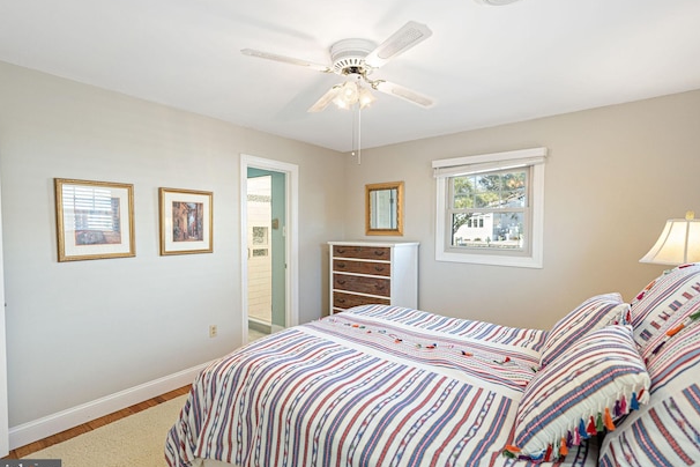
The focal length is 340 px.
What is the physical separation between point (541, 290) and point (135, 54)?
3.52 m

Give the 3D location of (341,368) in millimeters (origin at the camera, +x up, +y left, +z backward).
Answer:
(-574, 37, -1425)

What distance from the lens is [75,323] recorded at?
2329mm

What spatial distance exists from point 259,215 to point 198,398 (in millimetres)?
3277

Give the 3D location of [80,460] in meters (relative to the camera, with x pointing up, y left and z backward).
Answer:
(-1.33, 1.58, -1.95)

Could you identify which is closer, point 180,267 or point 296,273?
point 180,267

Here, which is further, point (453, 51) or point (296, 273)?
point (296, 273)

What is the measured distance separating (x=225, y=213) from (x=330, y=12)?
2.13 metres

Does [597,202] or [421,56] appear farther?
[597,202]

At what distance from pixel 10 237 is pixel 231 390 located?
1798 millimetres

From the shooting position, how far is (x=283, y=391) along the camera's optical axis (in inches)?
50.3

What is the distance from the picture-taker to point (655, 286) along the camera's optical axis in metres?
1.57

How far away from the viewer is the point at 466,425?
1.05 metres

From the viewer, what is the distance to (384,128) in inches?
135

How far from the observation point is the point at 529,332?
6.42ft

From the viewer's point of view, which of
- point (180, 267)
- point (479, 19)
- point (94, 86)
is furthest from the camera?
point (180, 267)

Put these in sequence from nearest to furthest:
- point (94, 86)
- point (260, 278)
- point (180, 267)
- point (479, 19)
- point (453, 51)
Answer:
point (479, 19)
point (453, 51)
point (94, 86)
point (180, 267)
point (260, 278)

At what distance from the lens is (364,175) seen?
4.29 meters

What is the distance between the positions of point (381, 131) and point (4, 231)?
3019 millimetres

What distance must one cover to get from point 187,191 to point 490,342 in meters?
2.59

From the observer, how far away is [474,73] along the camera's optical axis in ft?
7.22

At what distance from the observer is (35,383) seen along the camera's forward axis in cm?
217

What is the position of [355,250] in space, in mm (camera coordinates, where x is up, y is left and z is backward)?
(-186, -57, -3691)
